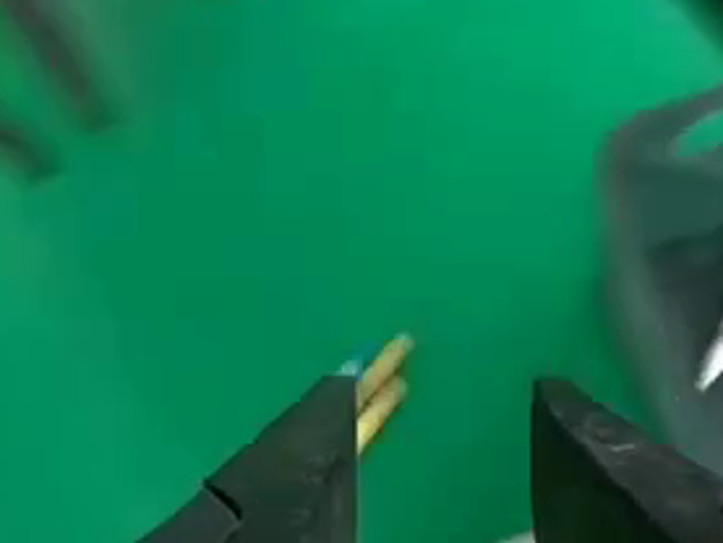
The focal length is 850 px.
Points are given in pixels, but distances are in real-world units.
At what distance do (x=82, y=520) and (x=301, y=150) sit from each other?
0.177 meters

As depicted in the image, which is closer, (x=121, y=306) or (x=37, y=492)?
(x=37, y=492)

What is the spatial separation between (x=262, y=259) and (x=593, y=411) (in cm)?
26.9

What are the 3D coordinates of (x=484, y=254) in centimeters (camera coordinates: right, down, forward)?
(4.9, -0.7, 34.1)

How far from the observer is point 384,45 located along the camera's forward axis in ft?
1.312

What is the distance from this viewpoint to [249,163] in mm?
378

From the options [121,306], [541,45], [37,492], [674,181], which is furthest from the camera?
[541,45]

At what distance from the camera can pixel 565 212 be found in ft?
1.132

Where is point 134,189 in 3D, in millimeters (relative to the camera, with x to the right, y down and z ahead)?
(-101, -37, 380)

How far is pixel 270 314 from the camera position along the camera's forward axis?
0.341 m

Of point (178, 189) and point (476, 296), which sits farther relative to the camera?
point (178, 189)

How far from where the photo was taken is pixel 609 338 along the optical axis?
317 millimetres

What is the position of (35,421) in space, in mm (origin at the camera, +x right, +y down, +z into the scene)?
(-128, 59, 333)

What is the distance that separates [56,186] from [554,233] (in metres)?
0.222

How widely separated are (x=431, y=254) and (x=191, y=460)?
123mm

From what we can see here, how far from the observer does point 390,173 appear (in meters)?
0.366

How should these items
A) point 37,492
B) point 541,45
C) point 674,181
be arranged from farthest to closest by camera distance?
point 541,45
point 37,492
point 674,181

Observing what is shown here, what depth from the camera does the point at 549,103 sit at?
1.219 feet

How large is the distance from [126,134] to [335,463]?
1.124 feet

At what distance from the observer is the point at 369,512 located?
0.299 metres

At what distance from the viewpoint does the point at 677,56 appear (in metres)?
0.374

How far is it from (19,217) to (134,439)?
0.407 feet

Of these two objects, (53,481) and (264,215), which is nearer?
(53,481)
